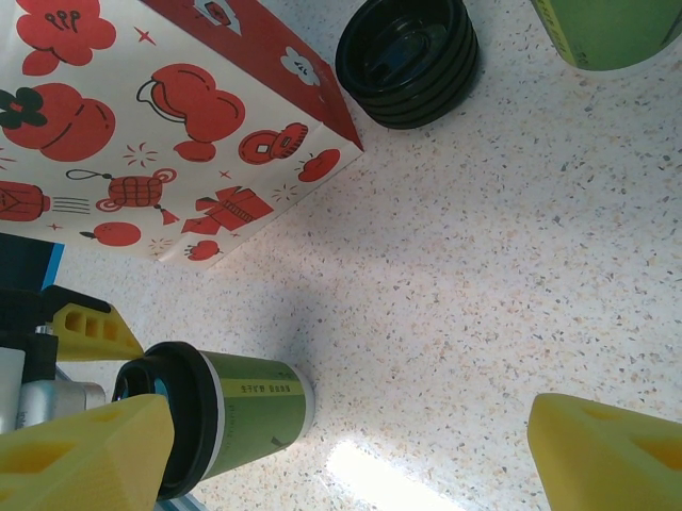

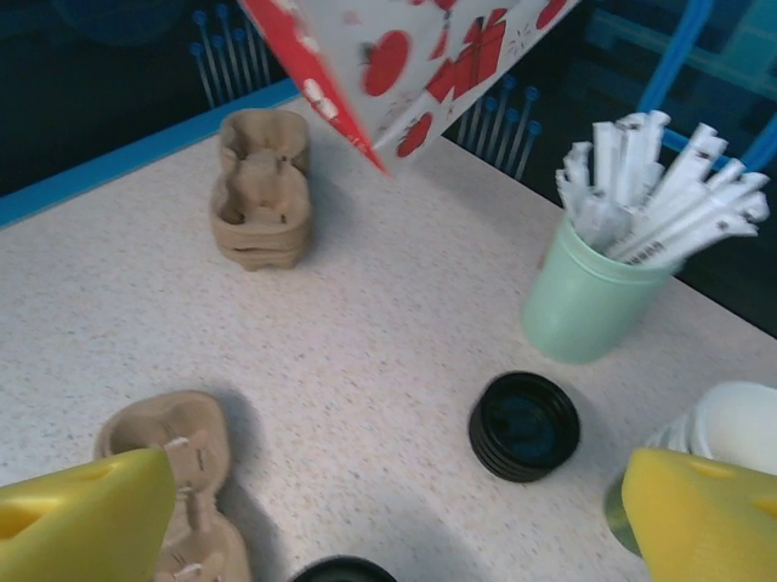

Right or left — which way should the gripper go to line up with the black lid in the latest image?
right
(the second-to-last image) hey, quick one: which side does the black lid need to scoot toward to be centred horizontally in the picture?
right
